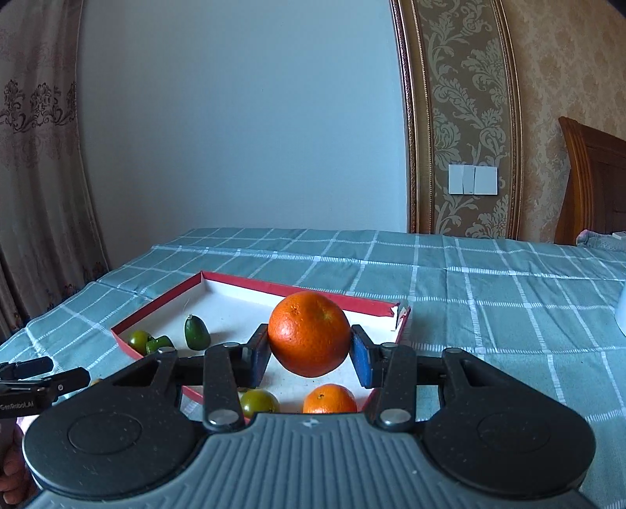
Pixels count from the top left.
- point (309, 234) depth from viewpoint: 0.682 metres
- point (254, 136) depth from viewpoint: 0.855 metres
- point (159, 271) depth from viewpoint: 0.566 metres
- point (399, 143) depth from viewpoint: 0.785 metres
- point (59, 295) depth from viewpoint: 0.836 metres
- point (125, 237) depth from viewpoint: 1.041 metres
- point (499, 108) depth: 0.666 metres
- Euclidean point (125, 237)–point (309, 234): 0.843 metres
